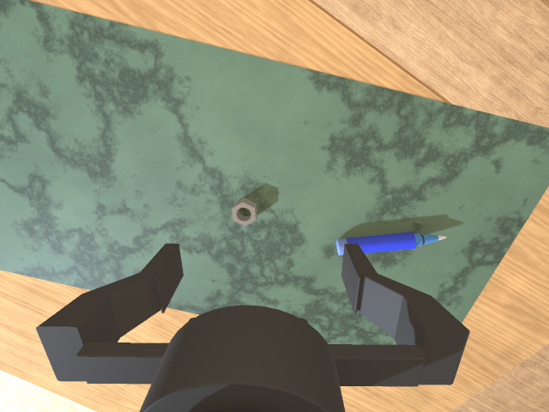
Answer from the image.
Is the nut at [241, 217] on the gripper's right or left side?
Left
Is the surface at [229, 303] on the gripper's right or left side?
Left
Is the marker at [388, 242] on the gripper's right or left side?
Right
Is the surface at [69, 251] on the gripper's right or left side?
Left
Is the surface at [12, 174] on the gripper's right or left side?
Left
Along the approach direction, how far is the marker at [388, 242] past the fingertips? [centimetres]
6.7 cm
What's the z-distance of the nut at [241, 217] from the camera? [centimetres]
24.4 cm
